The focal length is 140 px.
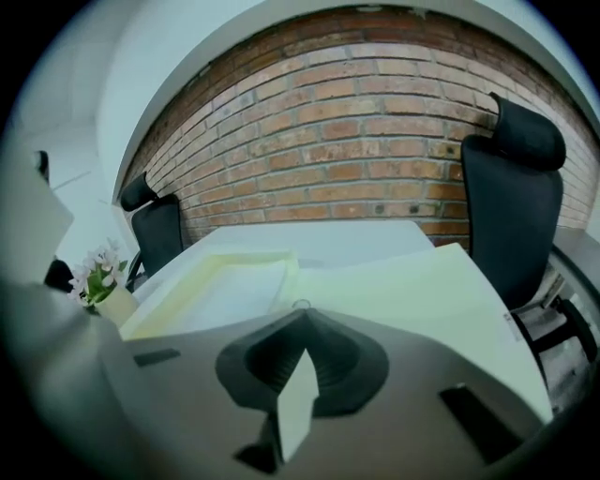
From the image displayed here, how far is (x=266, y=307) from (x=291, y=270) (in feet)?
0.301

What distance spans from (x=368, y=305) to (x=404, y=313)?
2.13 inches

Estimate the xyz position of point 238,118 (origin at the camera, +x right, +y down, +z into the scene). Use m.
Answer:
(-0.224, -0.417, 0.375)

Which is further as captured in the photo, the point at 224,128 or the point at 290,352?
the point at 224,128

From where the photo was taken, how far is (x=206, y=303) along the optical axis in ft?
0.753

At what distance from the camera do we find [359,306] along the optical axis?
0.189m

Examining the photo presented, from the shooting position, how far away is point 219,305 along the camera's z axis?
225 millimetres

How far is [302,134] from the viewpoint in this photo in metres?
0.361

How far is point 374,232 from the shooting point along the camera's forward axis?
14.35 inches

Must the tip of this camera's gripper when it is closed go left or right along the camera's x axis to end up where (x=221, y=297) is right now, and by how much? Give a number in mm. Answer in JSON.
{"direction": "left", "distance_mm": 151}

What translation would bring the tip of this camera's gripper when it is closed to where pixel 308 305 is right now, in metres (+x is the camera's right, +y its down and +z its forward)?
(0.016, 0.051, 0.100)

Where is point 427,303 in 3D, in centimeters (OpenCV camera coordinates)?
(19.1, 9.9, 16.1)

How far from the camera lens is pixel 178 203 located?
2.162ft

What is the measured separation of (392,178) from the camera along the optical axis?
0.349 meters

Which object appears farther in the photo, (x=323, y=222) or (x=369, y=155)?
(x=323, y=222)

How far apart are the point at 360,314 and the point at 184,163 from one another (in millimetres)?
902

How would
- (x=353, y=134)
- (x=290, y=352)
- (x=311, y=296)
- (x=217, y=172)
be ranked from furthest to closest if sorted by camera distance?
(x=217, y=172) → (x=353, y=134) → (x=311, y=296) → (x=290, y=352)

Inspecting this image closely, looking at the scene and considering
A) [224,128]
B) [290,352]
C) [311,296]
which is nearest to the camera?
[290,352]

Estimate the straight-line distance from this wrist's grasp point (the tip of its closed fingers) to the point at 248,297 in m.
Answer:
0.167

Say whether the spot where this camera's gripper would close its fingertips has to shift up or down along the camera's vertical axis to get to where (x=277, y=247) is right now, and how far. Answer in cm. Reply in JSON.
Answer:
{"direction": "up", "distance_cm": 2.9}

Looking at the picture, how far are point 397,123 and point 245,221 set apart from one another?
2.097ft

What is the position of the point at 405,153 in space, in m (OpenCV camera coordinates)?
(0.283, -0.236, 0.303)

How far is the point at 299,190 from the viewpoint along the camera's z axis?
452mm

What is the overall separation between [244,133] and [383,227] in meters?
0.552

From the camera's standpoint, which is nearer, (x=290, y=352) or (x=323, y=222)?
(x=290, y=352)

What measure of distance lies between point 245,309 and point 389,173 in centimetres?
48.0

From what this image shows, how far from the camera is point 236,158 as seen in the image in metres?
0.453
